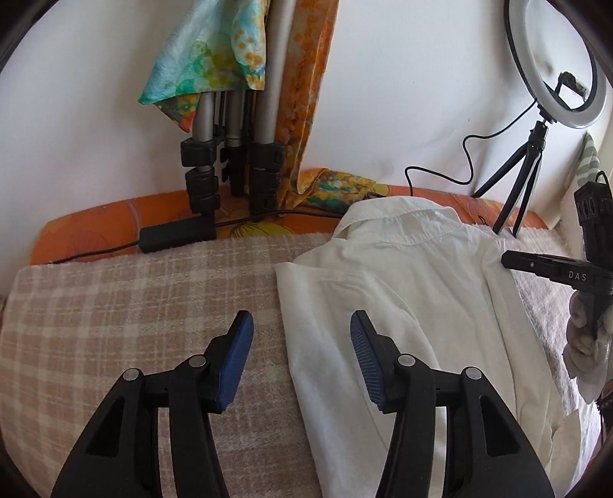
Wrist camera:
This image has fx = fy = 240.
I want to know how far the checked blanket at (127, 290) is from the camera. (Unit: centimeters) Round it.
I'd estimate 14 cm.
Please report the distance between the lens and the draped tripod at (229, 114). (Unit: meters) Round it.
It's about 0.14 m away.
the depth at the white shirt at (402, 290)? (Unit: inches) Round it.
About 6 in from the camera.
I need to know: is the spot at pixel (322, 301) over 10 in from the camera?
No
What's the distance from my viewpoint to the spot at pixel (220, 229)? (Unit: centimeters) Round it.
Somewhere near 19 cm.
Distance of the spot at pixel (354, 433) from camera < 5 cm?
No
